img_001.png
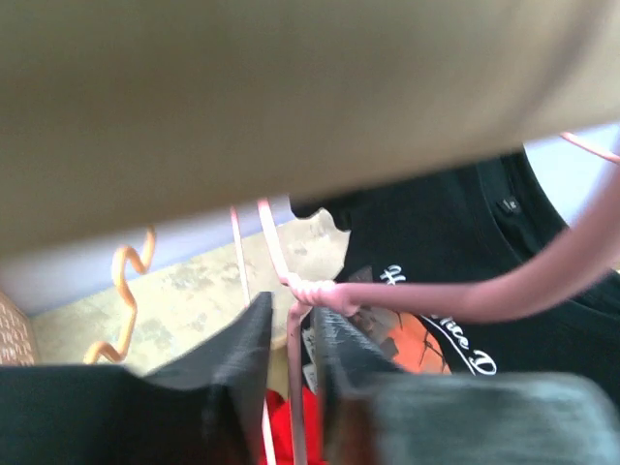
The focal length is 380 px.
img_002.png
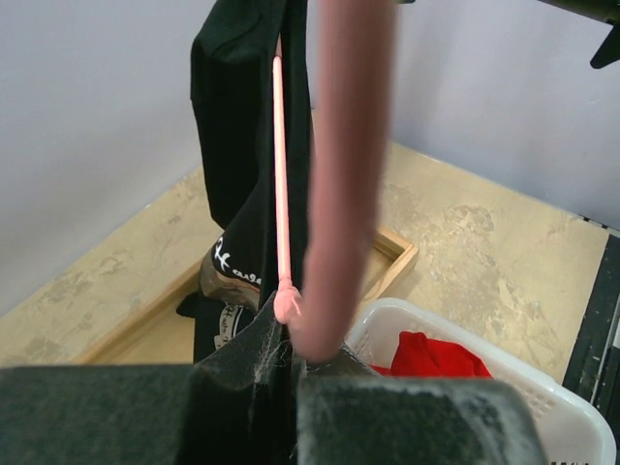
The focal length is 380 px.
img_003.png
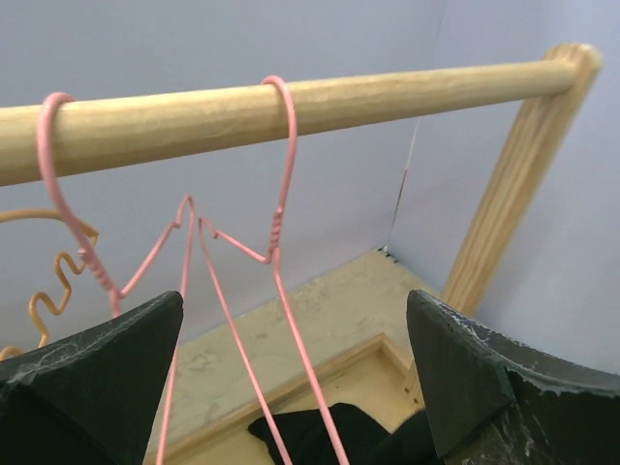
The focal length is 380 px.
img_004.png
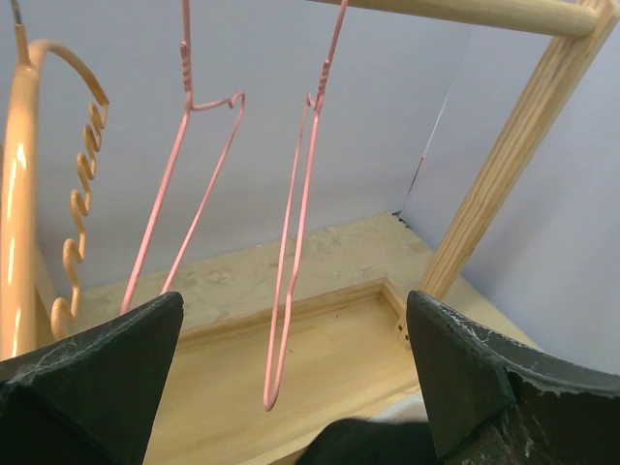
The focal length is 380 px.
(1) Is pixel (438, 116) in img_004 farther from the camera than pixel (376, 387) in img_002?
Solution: yes
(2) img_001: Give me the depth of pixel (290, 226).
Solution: 71.2 cm
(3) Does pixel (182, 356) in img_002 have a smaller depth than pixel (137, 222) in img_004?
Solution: yes
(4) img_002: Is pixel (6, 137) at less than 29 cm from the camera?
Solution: no
